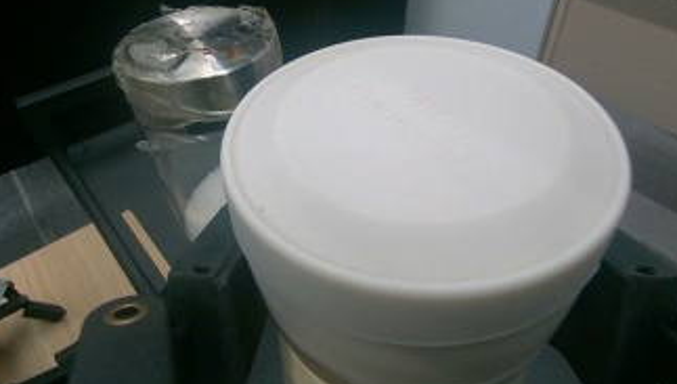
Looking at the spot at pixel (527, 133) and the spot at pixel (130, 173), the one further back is the spot at pixel (130, 173).
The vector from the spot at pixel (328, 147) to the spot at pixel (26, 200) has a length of 1.828 m.
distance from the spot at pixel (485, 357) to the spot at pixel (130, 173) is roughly 0.222 m
